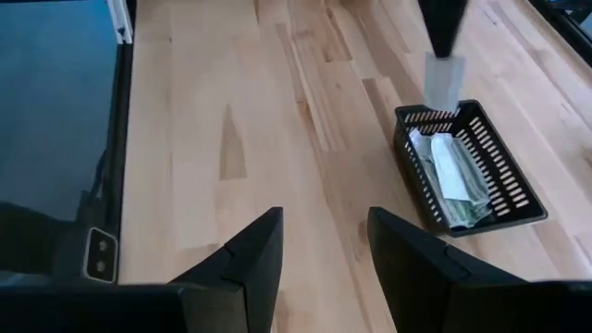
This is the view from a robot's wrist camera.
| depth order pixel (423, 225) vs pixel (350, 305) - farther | Pixel (423, 225) |
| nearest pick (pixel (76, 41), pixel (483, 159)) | Pixel (483, 159) |
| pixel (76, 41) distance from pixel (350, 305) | 50 centimeters |
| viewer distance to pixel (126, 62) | 41 centimeters |
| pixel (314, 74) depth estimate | 43 centimeters |
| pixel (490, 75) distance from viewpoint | 47 centimeters |
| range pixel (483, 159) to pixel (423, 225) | 11 centimeters |
